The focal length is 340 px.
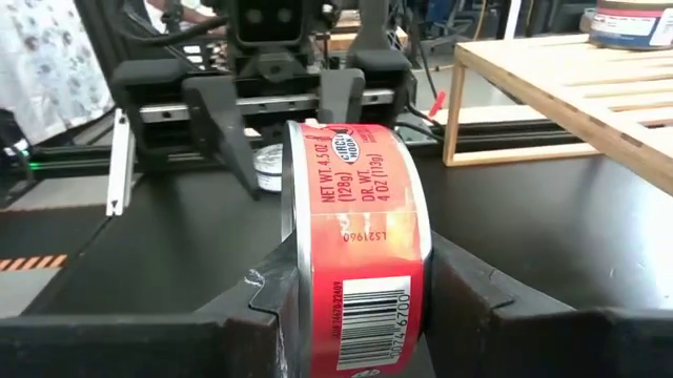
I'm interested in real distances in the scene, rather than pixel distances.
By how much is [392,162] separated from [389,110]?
0.170 meters

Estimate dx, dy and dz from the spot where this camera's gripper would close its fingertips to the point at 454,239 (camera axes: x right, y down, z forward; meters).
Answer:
(0.120, 0.040, 0.265)

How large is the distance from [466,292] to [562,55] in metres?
0.384

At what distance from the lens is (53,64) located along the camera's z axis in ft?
7.963

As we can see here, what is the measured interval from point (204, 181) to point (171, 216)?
0.088m

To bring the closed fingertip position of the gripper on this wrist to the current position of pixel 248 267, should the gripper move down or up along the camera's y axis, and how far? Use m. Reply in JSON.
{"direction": "down", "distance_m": 0.065}

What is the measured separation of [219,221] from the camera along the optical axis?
16.77 inches

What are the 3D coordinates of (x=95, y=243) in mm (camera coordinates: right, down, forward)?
(-286, 67, 403)

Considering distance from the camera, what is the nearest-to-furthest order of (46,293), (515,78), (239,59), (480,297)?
(480,297) < (239,59) < (515,78) < (46,293)

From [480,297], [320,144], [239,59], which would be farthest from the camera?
[239,59]

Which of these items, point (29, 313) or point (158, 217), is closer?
point (29, 313)

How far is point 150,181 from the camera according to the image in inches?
20.55

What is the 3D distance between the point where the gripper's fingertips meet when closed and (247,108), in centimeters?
14.8

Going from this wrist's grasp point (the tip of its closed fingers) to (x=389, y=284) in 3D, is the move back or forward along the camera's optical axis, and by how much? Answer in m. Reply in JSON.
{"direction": "back", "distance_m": 0.027}

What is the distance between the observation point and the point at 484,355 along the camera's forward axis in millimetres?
63

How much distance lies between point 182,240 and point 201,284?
81mm

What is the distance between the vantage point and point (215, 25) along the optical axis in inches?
8.59

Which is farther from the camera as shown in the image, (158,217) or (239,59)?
(158,217)

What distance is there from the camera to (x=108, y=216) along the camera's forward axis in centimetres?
44.8

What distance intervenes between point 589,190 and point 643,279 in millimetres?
153

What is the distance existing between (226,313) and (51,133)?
311.4 cm

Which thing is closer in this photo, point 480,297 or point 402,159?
point 480,297

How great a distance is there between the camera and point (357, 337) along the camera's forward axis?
0.272 ft

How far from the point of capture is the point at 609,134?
208 mm

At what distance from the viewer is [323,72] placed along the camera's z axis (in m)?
0.215

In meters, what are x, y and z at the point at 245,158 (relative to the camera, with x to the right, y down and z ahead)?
(-0.048, -0.016, 0.184)

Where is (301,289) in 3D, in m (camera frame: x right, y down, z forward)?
(-0.008, 0.024, 0.080)
